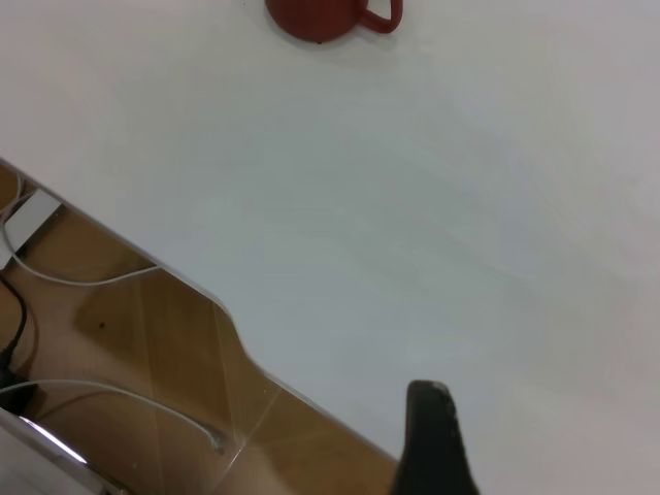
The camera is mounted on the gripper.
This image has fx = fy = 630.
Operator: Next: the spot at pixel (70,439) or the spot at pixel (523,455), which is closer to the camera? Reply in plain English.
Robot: The spot at pixel (523,455) is closer.
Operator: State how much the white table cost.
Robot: Can't tell from the photo.
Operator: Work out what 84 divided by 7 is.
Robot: 84 divided by 7 is 12.
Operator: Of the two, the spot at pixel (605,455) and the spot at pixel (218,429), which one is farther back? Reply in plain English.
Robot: The spot at pixel (218,429) is the more distant one.
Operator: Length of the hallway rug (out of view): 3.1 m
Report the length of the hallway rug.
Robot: 3.1 m
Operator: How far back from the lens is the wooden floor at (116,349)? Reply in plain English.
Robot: The camera is 1300 mm from the wooden floor at (116,349).
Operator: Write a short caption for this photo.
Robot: White tabletop above a wooden floor with cables
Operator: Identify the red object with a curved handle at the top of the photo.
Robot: It is a mug.
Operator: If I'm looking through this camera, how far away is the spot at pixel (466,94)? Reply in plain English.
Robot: It's roughly 550 mm from the lens.
